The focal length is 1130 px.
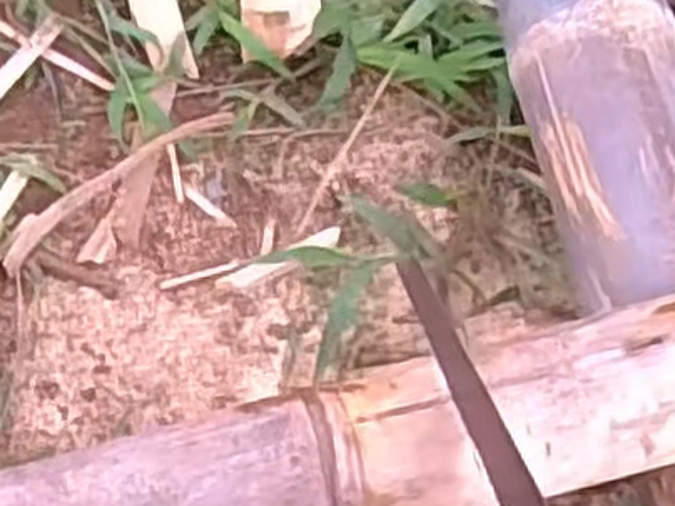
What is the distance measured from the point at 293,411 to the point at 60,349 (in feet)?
0.777

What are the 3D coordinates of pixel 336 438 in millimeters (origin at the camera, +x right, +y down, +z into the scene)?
(-1, 80, 491)

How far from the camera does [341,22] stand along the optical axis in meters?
0.772

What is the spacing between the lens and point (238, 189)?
77.1 centimetres

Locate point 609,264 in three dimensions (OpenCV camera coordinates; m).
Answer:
(0.143, 0.006, 0.626)

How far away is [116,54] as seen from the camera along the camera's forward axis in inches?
31.65

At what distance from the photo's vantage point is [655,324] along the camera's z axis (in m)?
0.548

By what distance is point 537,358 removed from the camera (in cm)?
53.1

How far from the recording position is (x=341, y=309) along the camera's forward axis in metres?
0.729

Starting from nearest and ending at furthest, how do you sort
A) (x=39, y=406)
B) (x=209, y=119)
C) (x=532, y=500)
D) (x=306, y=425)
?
(x=532, y=500), (x=306, y=425), (x=39, y=406), (x=209, y=119)

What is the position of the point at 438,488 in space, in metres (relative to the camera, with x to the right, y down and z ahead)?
(0.043, 0.102, 0.502)

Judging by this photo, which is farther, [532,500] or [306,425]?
[306,425]

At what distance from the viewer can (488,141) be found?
820 mm

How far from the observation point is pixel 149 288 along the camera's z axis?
0.721 meters

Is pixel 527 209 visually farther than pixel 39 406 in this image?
Yes

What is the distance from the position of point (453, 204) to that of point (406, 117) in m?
0.099

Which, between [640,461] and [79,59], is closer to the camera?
[640,461]

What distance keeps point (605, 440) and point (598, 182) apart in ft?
0.574

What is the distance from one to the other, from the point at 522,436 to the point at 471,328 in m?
0.238

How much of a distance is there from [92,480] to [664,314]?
277mm

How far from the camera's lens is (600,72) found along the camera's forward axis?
0.663m

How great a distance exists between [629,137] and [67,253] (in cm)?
34.6

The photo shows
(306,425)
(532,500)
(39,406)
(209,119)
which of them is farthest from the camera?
(209,119)
